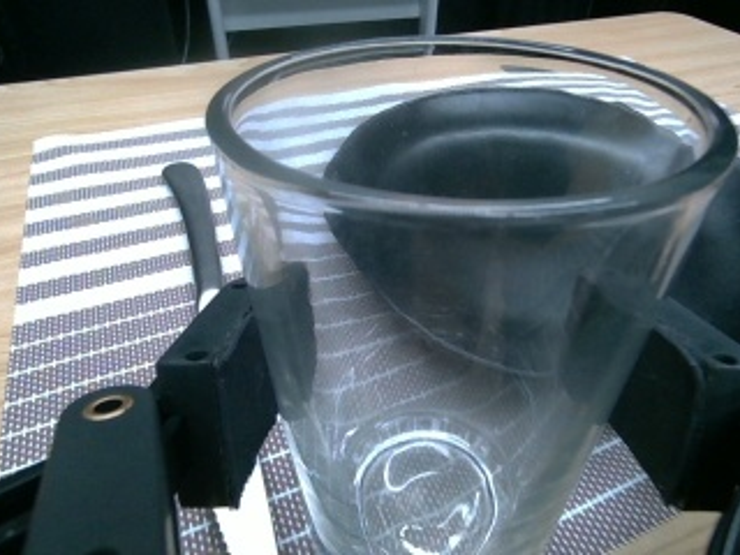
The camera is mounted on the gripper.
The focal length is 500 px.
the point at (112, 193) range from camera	10.0 in.
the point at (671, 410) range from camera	2.8 in.
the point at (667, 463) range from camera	2.8 in.
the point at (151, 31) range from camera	52.6 in.
